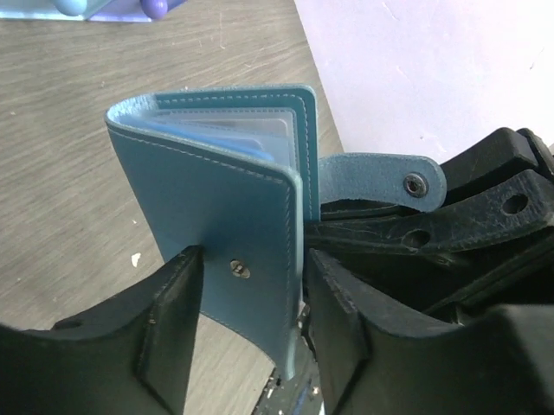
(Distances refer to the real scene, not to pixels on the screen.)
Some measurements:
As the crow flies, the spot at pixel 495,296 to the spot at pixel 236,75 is 14 inches.
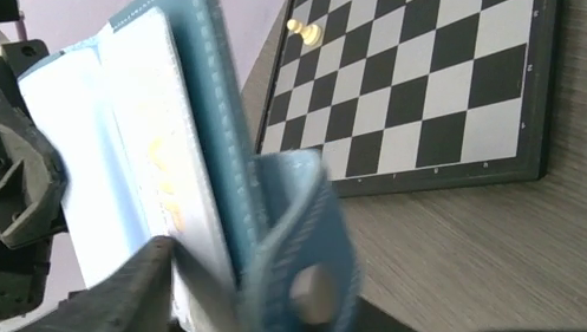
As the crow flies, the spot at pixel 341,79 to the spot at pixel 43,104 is 12 inches.
